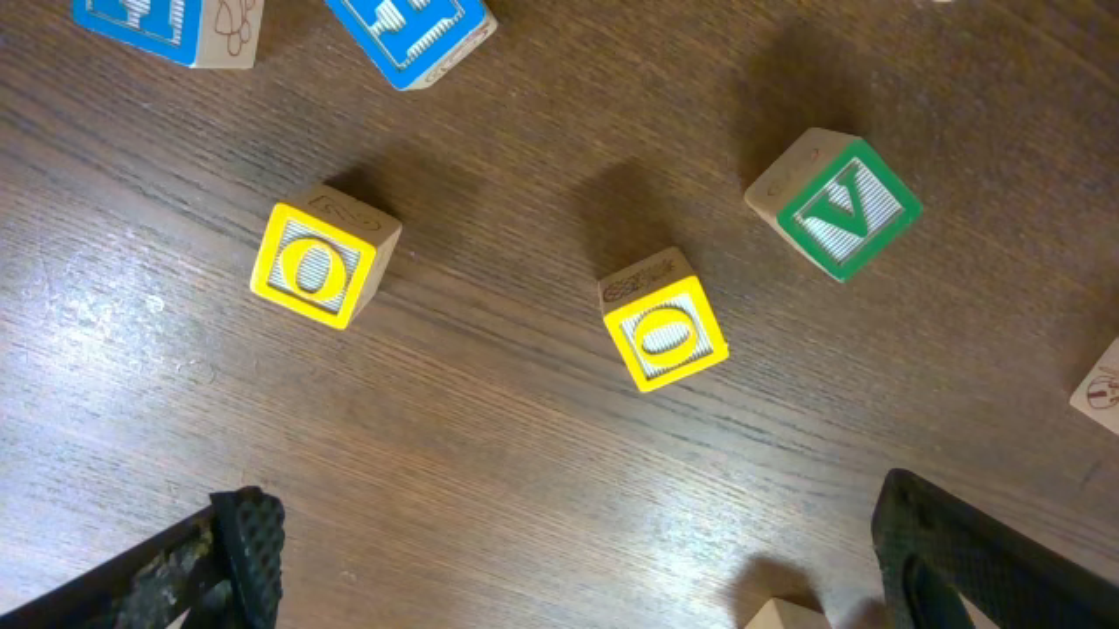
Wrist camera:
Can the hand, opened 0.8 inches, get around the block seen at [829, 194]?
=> no
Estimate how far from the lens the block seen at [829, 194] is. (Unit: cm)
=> 15.4 centimeters
